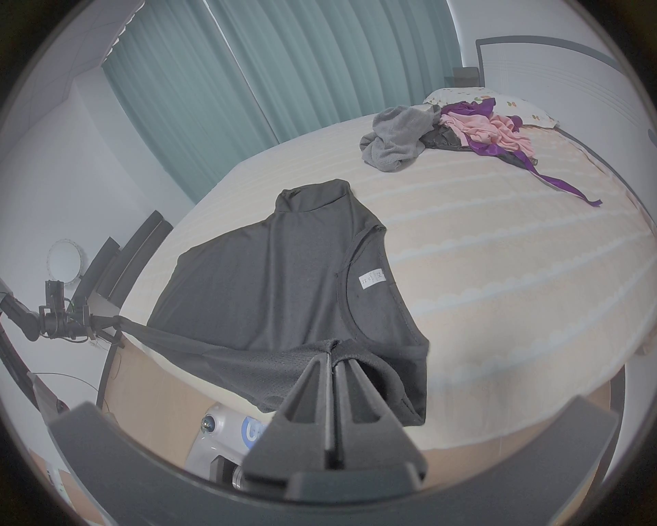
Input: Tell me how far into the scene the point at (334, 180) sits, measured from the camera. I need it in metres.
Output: The camera is 0.379 m from the point at (334, 180).
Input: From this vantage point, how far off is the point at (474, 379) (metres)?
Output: Somewhere near 0.114 m.
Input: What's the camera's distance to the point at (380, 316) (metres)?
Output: Approximately 0.187 m.
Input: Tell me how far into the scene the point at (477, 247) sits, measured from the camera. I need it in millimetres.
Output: 191 mm.
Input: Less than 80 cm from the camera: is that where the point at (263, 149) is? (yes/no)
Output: No.
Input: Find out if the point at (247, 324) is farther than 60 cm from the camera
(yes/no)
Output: No.
